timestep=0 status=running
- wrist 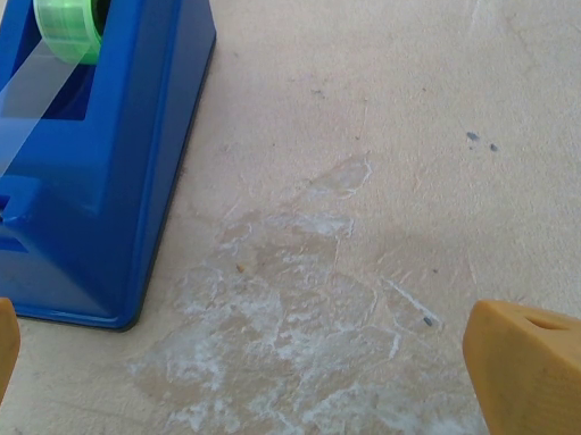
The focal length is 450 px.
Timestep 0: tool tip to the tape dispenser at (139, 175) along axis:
0.061 m
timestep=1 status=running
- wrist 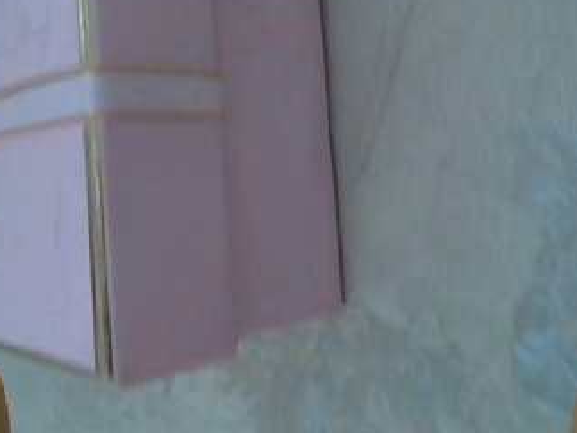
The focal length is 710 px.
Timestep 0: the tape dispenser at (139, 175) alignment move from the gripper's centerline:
left by 0.034 m, up by 0.001 m
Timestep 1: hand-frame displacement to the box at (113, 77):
left by 0.035 m, up by 0.022 m, forward by 0.061 m
